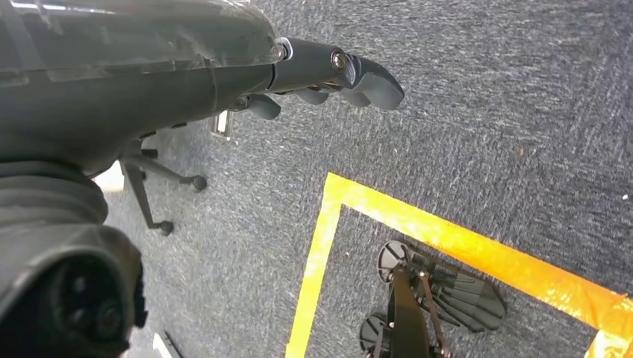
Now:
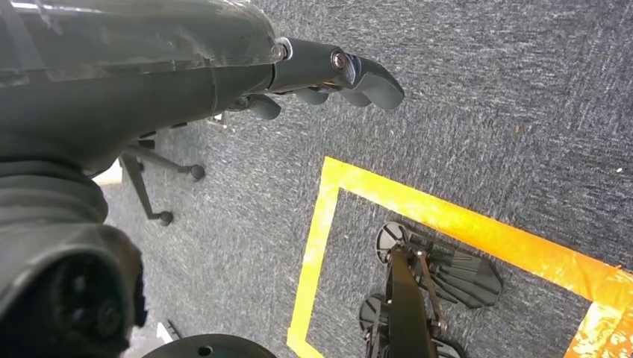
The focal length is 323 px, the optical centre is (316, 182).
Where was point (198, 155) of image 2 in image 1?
[201, 166]
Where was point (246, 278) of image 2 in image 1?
[246, 292]
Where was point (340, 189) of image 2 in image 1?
[343, 205]
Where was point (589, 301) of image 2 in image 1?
[595, 329]
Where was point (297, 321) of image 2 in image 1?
[296, 337]
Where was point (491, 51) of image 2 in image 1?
[496, 73]
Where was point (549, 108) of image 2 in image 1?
[554, 132]
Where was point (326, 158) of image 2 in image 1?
[329, 174]
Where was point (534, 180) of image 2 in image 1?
[538, 203]
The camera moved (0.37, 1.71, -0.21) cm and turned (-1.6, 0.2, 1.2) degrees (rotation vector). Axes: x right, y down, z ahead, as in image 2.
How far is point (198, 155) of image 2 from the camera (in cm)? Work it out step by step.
Match in image 1: (201, 166)
Lens distortion: small
Without the rotation = (201, 166) rotated by (1.6, -0.2, -1.2) degrees = (199, 159)
Parallax in y = 159 - 155 = 4 px, too small to triangulate
Depth by eye ≈ 123.1 cm
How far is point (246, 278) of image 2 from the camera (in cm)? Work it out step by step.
Match in image 1: (246, 292)
Lens distortion: small
Without the rotation = (246, 292) rotated by (1.6, -0.2, -1.2) degrees = (248, 284)
Parallax in y = 284 - 278 = 6 px, too small to triangulate
Depth by eye ≈ 113.2 cm
